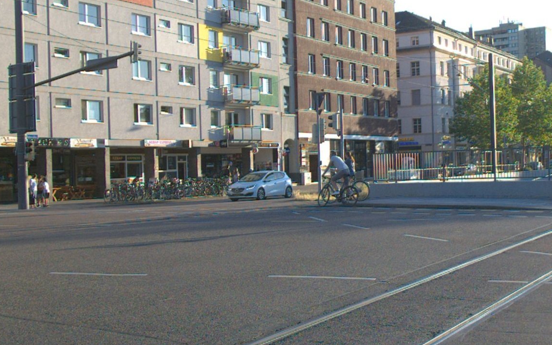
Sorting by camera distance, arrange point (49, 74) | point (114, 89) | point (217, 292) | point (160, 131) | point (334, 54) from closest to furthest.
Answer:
point (217, 292) < point (49, 74) < point (114, 89) < point (160, 131) < point (334, 54)

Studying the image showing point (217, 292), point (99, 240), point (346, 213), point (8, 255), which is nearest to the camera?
point (217, 292)

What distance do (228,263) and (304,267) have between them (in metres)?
1.42

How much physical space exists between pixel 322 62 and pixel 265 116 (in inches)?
417

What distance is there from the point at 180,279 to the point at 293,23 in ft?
192

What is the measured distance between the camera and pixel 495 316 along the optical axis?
747 cm

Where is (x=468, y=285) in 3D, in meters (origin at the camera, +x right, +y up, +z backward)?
(2.34, -1.31, -9.36)

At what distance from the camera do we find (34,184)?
39.6 metres

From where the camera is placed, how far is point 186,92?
2173 inches

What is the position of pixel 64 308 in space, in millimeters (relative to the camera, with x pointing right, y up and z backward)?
(-2296, -1405, -8724)

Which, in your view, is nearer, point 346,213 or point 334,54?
point 346,213

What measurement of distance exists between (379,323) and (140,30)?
153 ft

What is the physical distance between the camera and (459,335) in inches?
270

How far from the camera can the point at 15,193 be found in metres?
47.3

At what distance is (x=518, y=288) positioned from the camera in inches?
360

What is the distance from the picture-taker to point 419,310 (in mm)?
8002

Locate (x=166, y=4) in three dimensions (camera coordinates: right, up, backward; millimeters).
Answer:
(-7470, 10990, -53776)

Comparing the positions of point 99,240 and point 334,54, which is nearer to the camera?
point 99,240

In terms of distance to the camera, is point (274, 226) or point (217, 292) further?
point (274, 226)

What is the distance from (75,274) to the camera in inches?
443

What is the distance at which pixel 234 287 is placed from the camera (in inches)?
382

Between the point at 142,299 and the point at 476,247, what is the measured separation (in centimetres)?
667

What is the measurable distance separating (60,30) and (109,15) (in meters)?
4.12
